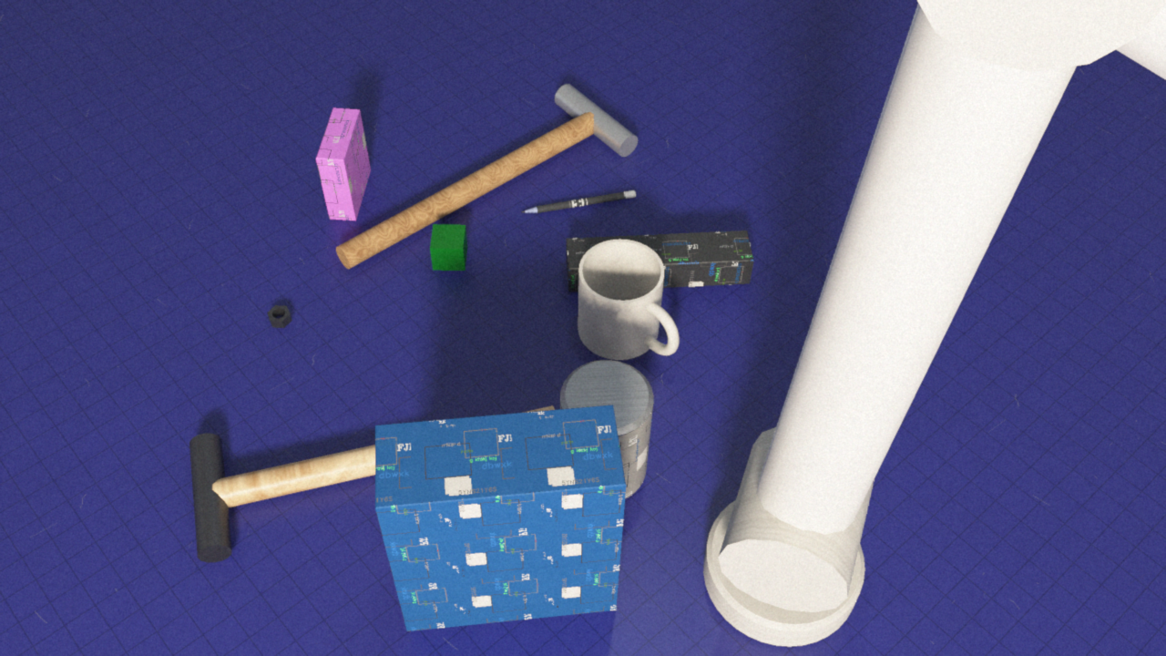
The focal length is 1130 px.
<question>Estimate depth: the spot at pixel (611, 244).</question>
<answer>roughly 40.8 inches</answer>
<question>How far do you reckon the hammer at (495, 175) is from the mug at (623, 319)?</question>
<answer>roughly 10.2 inches</answer>
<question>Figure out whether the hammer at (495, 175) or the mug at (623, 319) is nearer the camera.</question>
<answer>the mug</answer>
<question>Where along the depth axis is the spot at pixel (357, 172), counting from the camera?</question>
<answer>roughly 45.3 inches</answer>
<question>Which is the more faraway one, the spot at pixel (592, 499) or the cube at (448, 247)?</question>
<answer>the cube at (448, 247)</answer>
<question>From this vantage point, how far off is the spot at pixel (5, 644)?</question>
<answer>roughly 34.3 inches</answer>
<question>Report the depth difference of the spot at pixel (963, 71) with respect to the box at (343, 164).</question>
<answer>roughly -24.4 inches</answer>
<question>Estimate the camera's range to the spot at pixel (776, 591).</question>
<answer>roughly 32.8 inches</answer>
